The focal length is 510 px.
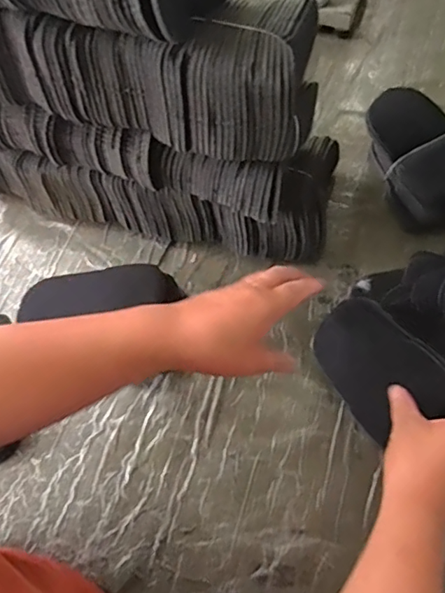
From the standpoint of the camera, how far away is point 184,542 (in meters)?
0.508

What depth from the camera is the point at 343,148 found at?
63.3 centimetres

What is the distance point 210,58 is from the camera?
0.356 m

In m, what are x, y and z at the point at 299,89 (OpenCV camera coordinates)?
(0.075, -0.200, 0.466)

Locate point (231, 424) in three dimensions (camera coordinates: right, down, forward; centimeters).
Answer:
(1.0, 13.0, 54.2)

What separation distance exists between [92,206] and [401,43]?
1.581ft

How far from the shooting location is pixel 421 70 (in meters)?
0.654

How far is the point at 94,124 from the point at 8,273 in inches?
9.86

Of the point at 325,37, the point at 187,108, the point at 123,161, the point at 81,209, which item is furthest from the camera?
the point at 325,37

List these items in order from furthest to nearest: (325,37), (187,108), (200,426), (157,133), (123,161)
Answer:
(325,37) → (200,426) → (123,161) → (157,133) → (187,108)

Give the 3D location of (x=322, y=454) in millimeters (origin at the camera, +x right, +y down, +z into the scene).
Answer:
(102, 156, 523)

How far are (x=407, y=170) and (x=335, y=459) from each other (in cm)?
32.1

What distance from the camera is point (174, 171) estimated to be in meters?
0.473

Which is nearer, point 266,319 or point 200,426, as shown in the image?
point 266,319

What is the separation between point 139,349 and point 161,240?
265 mm

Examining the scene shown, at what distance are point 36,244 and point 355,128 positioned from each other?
1.421 ft

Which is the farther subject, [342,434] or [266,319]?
[342,434]

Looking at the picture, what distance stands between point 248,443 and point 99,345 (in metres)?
0.226

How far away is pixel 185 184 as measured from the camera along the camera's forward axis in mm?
481

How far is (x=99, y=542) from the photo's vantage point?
0.514 m

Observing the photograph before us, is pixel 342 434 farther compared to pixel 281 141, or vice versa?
pixel 342 434

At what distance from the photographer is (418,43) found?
669mm

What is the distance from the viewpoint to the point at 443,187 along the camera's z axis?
540 millimetres
